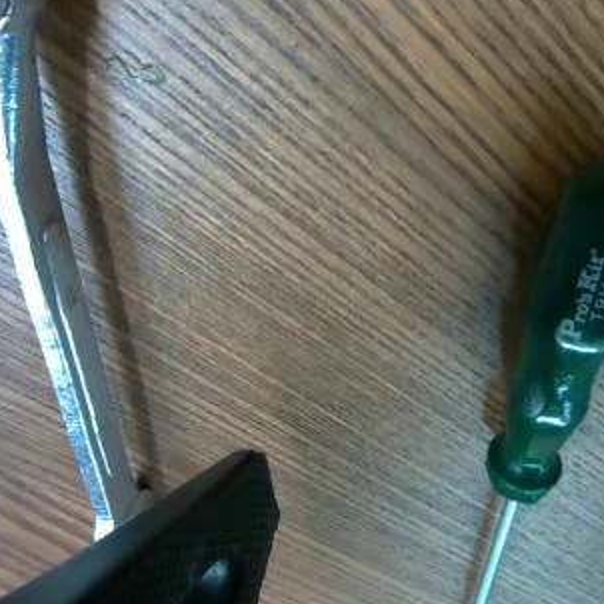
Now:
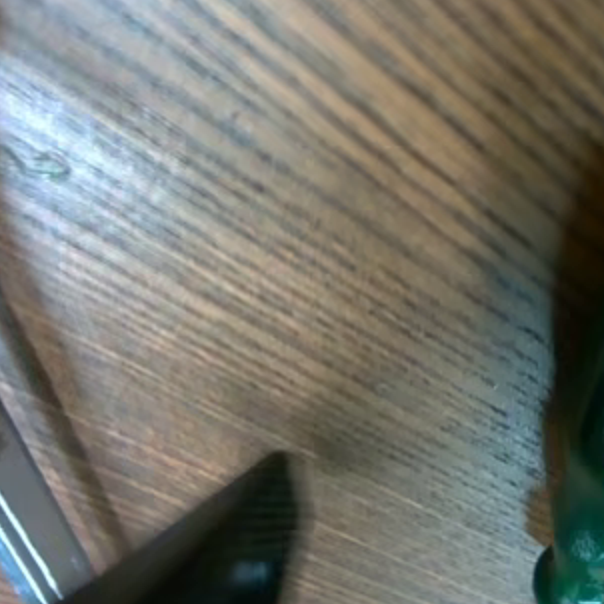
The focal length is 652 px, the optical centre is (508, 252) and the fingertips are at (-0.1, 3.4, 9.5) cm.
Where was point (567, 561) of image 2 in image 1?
[516, 424]
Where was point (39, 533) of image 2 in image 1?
[90, 379]
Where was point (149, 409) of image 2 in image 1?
[189, 287]
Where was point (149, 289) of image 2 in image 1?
[207, 181]
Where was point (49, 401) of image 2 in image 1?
[107, 275]
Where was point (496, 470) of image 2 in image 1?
[464, 359]
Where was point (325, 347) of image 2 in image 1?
[339, 239]
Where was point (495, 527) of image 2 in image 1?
[457, 414]
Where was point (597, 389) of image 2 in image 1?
[545, 269]
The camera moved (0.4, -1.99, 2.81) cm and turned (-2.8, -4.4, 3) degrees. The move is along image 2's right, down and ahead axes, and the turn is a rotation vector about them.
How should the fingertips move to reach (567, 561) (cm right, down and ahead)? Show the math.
Same point in image 1: (516, 424)
Lens distortion: small
Without the rotation = (516, 424) rotated by (2.8, 4.4, -3) degrees = (574, 389)
Parallax in y = 389 − 561 = -172 px
Pixels from centre = 389 − 252 = 137 px
Depth = (focal length × move down − pixels from centre × move ahead) / parallax = (652 × (-1.99) − 137 × 2.81) / (-172) = (-1297.48 − 384.97) / (-172) = -1682.45 / (-172) = 9.8 cm
Right of the camera = (x − centre x) × depth / focal length = (567 − 508) × 9.8 / 652 = 0.9 cm
Down from the camera = (y − centre y) × depth / focal length = (561 − 252) × 9.8 / 652 = 4.6 cm
Offset = (right, down, depth) − fingertips = (0.9, 4.6, 9.8) − (-0.1, 3.4, 9.5) = (1.0, 1.2, 0.3) cm
Would closing now pinch that exact spot? maybe
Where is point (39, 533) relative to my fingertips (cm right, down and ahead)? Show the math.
Same point in image 1: (90, 379)
Lens distortion: small
Without the rotation = (90, 379) rotated by (2.8, 4.4, -3) degrees = (167, 361)
Parallax in y = 361 − 533 = -172 px
Pixels from centre = 361 − 252 = 109 px
Depth = (focal length × move down − pixels from centre × move ahead) / parallax = (652 × (-1.99) − 109 × 2.81) / (-172) = (-1297.48 − 306.29) / (-172) = -1603.77 / (-172) = 9.3 cm
Right of the camera = (x − centre x) × depth / focal length = (39 − 508) × 9.3 / 652 = -6.7 cm
Down from the camera = (y − centre y) × depth / focal length = (533 − 252) × 9.3 / 652 = 4.0 cm
Offset = (right, down, depth) − fingertips = (-6.7, 4.0, 9.3) − (-0.1, 3.4, 9.5) = (-6.6, 0.6, -0.2) cm
Would closing now pinch that exact spot? no
